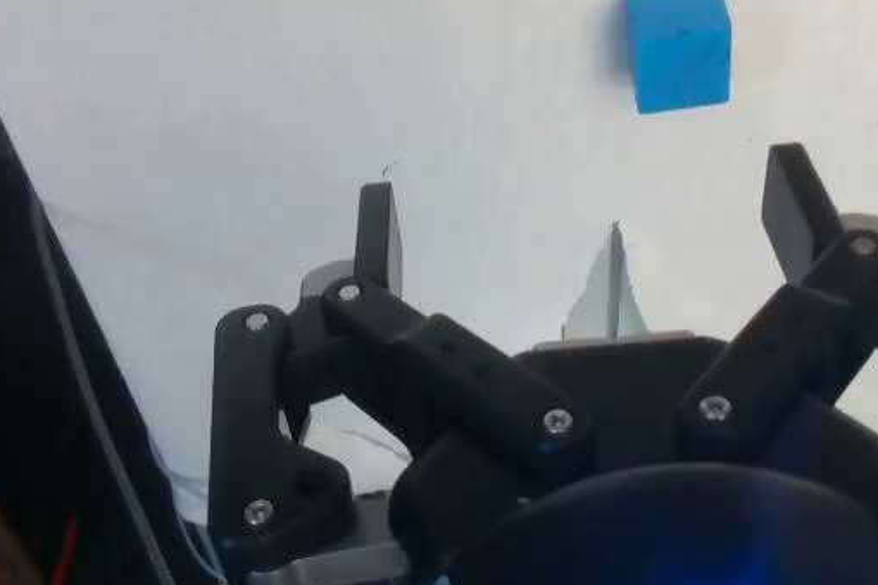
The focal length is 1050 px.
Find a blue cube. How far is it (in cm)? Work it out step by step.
Pixel: (677, 44)
Opposite edges: (630, 51), (730, 36)
Size in pixels = sqrt((730 - 630)^2 + (51 - 36)^2) = 101 px
Physical size: about 5.1 cm
Depth = focal length * physical size / size in pixels = 1050 * 5.1 / 101 = 53.0 cm
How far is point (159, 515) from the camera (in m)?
1.17
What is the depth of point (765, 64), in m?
0.61
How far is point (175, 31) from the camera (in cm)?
60.5
